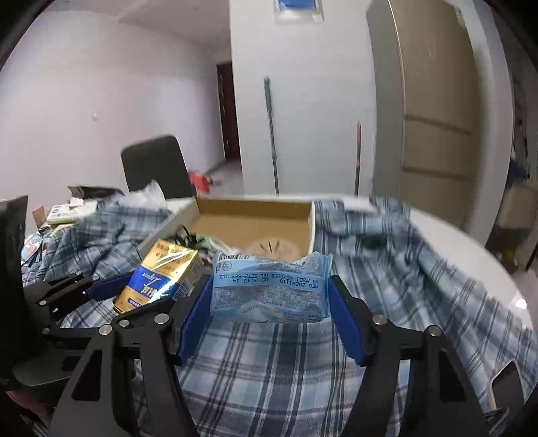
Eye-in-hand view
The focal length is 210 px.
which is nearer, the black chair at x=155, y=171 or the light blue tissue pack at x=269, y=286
the light blue tissue pack
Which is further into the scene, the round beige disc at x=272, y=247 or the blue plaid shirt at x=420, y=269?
the round beige disc
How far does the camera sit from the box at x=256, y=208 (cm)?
~38.7 centimetres
